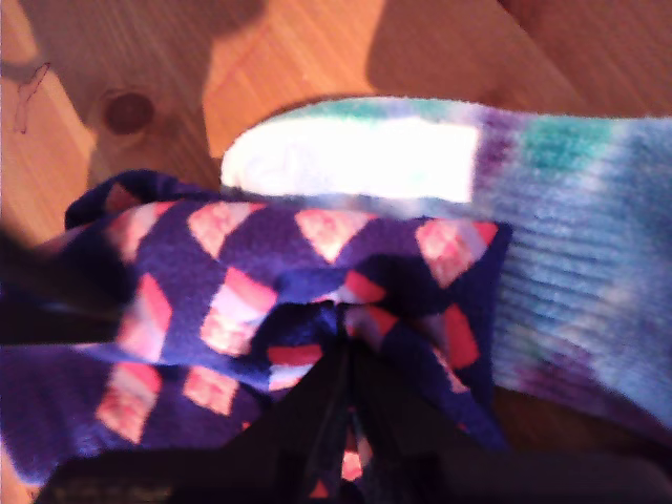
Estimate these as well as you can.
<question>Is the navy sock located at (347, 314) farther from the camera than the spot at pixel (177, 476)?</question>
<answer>Yes.</answer>
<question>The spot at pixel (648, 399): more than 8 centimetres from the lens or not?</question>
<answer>Yes.</answer>
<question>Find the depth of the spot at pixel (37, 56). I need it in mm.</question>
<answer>206 millimetres.</answer>
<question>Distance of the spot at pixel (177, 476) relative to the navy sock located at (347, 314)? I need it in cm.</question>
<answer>7 centimetres.</answer>
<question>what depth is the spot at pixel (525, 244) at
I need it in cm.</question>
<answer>11 centimetres.</answer>
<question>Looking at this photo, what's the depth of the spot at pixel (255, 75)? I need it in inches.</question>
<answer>6 inches.</answer>
